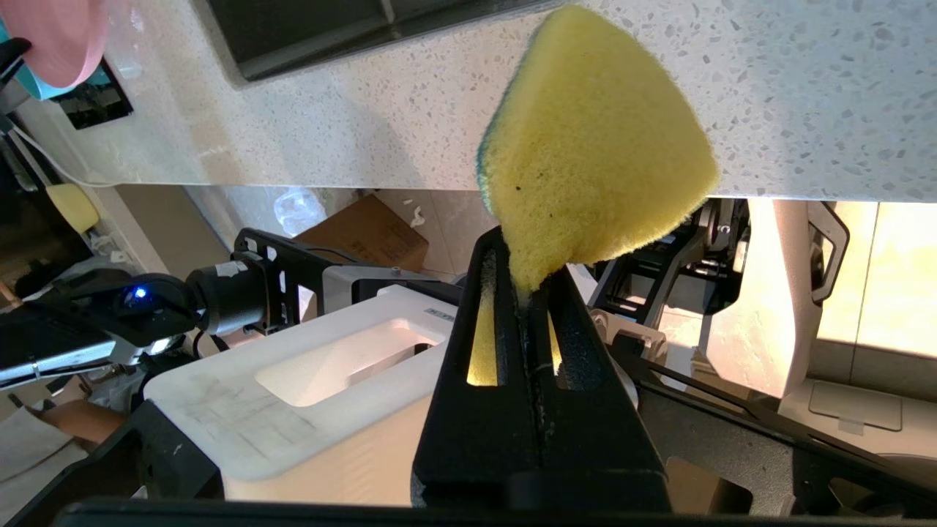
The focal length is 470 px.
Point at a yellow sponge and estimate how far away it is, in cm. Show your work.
Position in the image: (596, 165)
Edge pixels: (478, 178), (680, 93)
Span in the image = sqrt((680 - 478)^2 + (178 - 93)^2) = 219 px
Real span: about 5.2 cm
Depth = focal length * real span / span in the image = 470 * 5.2 / 219 = 11.2 cm
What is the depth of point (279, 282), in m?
0.613
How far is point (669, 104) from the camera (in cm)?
11.2
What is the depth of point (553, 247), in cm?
11.4
